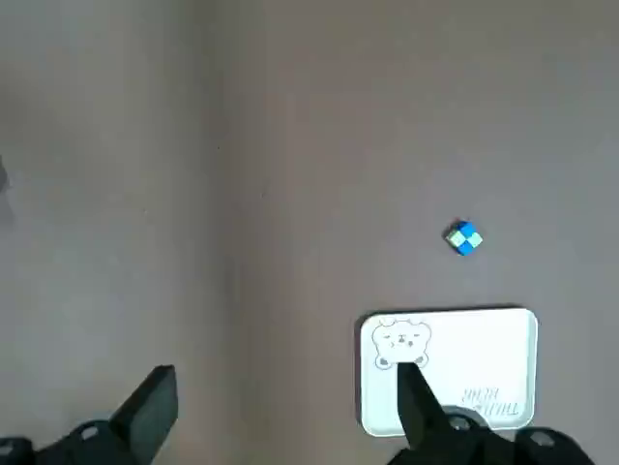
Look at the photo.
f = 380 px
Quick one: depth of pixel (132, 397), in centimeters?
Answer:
11.5 cm.
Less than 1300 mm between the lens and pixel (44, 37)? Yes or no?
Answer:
Yes.
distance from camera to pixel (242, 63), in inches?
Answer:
22.8 in.
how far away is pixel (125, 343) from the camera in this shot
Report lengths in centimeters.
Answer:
62.1 cm.
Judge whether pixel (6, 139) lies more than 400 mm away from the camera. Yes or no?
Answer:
Yes.
